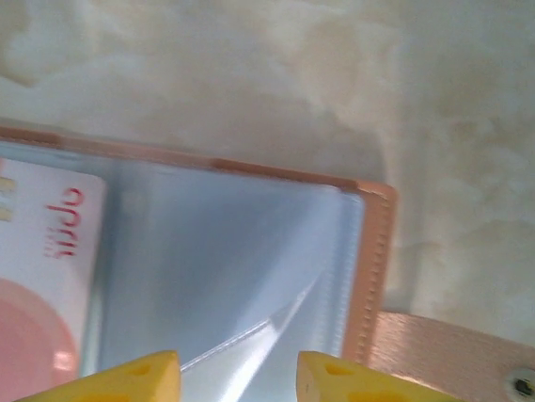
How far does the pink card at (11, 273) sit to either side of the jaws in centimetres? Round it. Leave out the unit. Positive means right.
-6
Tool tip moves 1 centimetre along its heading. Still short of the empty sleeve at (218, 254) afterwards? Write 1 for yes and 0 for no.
1
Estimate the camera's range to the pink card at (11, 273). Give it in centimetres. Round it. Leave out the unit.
10
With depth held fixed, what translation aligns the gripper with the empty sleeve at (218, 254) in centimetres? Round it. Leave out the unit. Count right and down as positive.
[-1, -2]
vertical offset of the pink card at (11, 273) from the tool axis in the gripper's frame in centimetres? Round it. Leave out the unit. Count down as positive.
-2
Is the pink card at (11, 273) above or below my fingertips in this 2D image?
above
